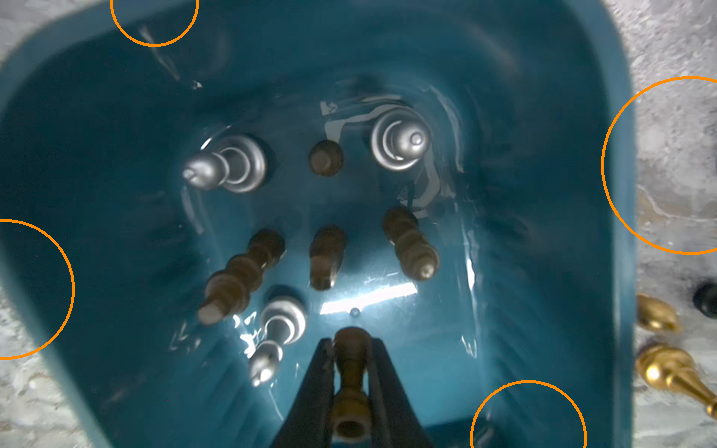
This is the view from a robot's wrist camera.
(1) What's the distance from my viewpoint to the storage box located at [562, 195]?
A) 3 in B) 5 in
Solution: A
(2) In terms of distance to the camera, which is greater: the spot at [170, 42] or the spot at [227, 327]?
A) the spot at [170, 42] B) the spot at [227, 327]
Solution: B
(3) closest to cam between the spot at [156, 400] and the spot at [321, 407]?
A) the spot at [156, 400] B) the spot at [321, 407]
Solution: B
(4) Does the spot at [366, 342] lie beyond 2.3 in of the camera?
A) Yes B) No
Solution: A
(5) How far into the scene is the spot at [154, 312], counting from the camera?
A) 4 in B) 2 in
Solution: A
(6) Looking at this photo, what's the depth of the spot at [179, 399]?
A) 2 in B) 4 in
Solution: B
